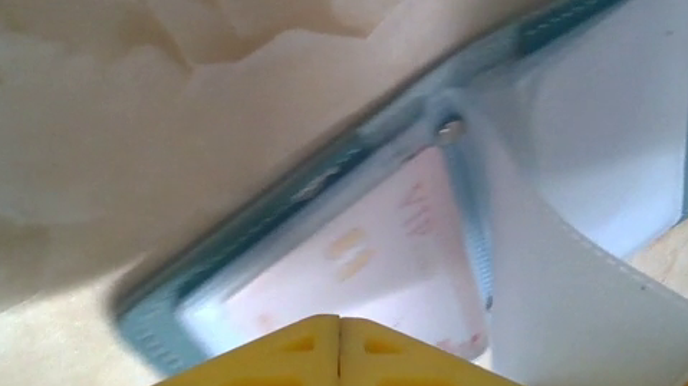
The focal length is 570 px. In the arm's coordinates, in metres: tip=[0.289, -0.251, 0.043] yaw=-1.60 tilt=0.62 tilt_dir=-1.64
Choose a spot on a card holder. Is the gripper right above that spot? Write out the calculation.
Card holder: at (553, 138)
Where the gripper would land: (275, 274)
Gap right in the image ≈ 0.079 m
Gap up in the image ≈ 0.008 m
Image right, in the arm's axes = (cos(yaw), sin(yaw)) = (cos(-1.60), sin(-1.60)) = (-0.029, -1.000)
Image up, in the arm's axes = (-sin(yaw), cos(yaw)) = (1.000, -0.029)
Move = gap right × image right + gap up × image up = 0.079 × (-0.029, -1.000) + 0.008 × (1.000, -0.029) = (0.006, -0.079) m
New position = tip + move = (0.289, -0.251) + (0.006, -0.079) = (0.295, -0.330) m
Distance to move = √(0.006² + (-0.079)²) = 0.079 m
Lined up (within 0.02 m)? 0.079 ≥ 0.02, so no
